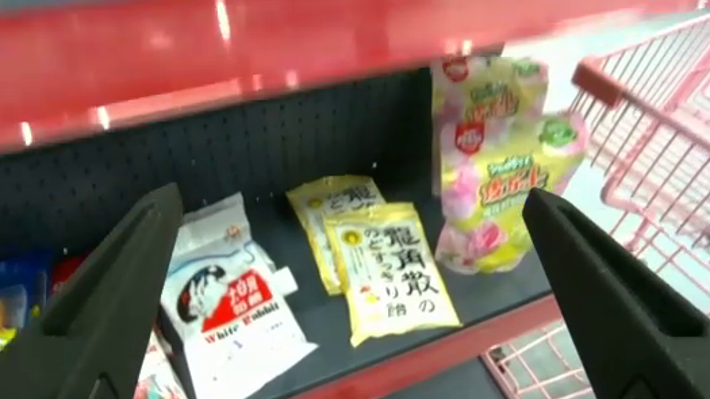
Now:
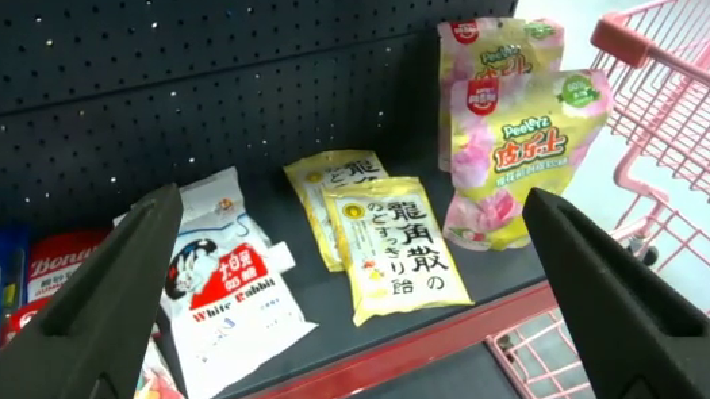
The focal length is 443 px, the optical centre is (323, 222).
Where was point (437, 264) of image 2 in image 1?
[429, 288]
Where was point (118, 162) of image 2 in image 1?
[132, 193]
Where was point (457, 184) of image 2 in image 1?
[447, 215]
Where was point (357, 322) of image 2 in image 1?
[354, 343]
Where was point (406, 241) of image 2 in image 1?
[400, 266]
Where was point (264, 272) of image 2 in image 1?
[269, 297]
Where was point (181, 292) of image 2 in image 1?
[194, 316]
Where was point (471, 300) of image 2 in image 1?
[460, 322]
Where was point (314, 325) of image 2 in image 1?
[315, 346]
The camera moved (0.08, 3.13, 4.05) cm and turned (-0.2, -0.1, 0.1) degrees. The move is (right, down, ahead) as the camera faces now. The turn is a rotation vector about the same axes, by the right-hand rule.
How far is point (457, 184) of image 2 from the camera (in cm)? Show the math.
In image 1: (447, 215)
Lens distortion: small
Corrected for the turn = (447, 215) rotated by (0.2, 0.1, -0.1) degrees = (448, 213)
Parallax in y = 213 - 184 = 29 px
Pixels from centre = 213 - 222 = -9 px
Depth = (focal length × move down - pixels from centre × move ahead) / parallax = (443 × 3.13 - (-9) × 4.05) / 29 = (1386.59 - (-36.45)) / 29 = 1423.04 / 29 = 49.1 cm
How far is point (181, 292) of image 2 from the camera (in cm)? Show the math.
In image 1: (194, 316)
Lens distortion: small
Corrected for the turn = (194, 316) rotated by (0.2, 0.1, -0.1) degrees = (195, 315)
Parallax in y = 315 - 292 = 23 px
Pixels from centre = 315 - 222 = 93 px
Depth = (focal length × move down - pixels from centre × move ahead) / parallax = (443 × 3.13 - 93 × 4.05) / 23 = (1386.59 - 376.65) / 23 = 1009.94 / 23 = 43.9 cm
